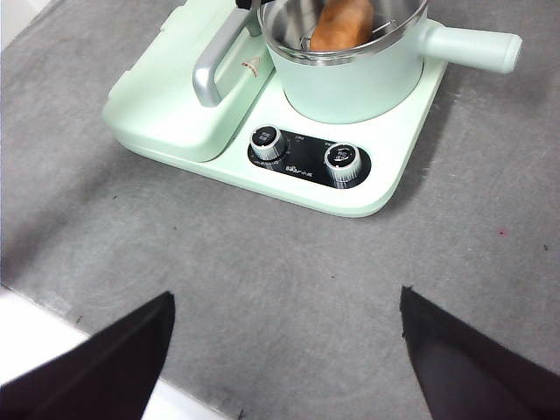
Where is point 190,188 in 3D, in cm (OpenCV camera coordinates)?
(-12.1, -2.5, 49.1)

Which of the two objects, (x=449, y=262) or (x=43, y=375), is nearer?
(x=43, y=375)

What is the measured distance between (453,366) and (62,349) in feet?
1.498

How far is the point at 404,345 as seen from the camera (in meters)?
0.346

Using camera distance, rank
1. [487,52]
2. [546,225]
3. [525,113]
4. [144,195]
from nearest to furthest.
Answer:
[487,52], [546,225], [525,113], [144,195]

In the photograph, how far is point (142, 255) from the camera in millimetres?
461

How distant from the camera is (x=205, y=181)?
0.491 meters

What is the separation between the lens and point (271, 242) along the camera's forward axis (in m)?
0.427

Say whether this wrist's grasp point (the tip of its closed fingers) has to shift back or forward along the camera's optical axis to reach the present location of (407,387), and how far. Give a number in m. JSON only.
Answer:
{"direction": "forward", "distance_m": 0.207}

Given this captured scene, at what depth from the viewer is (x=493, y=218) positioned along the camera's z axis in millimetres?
379

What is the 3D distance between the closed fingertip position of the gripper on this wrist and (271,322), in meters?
0.275

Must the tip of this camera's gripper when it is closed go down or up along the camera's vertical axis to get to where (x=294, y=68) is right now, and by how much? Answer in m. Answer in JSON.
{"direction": "up", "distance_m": 0.160}

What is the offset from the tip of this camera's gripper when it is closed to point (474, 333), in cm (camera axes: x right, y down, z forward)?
(4.3, -0.1, -3.1)

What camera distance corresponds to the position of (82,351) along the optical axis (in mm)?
86

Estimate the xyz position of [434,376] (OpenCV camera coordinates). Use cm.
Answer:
(3.7, 4.2, 9.9)

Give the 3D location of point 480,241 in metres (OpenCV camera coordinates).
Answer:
(0.182, 0.031, 0.372)

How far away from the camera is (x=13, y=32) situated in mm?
811

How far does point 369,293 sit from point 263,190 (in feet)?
0.487

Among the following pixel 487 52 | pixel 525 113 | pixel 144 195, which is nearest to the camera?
pixel 487 52

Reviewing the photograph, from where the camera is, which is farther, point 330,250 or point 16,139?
point 16,139

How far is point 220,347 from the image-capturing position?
385mm

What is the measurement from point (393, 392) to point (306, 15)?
14.73 inches

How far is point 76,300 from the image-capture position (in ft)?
1.491

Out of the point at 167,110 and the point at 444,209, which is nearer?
the point at 444,209

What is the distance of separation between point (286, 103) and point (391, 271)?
0.704 feet

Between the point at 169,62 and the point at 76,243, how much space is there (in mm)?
251

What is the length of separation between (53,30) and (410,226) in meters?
0.772
